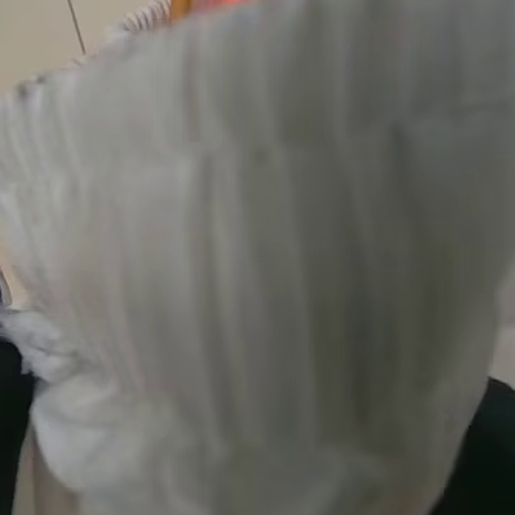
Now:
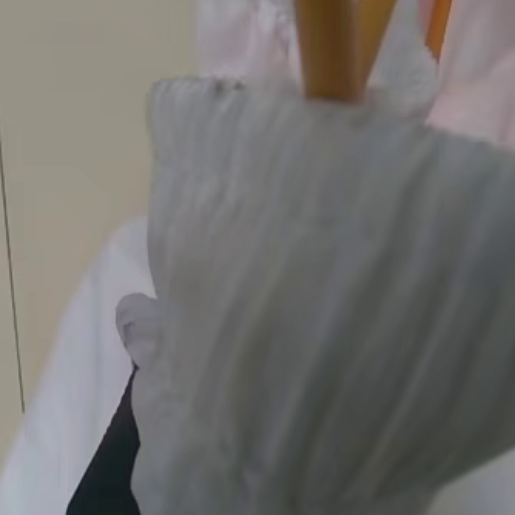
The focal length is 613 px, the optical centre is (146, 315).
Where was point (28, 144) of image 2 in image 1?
hidden
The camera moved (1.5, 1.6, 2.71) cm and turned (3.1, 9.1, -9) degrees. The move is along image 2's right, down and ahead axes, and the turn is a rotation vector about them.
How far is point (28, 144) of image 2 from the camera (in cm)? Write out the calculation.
Match in image 1: hidden, so can't triangulate
Estimated depth: about 28.4 cm
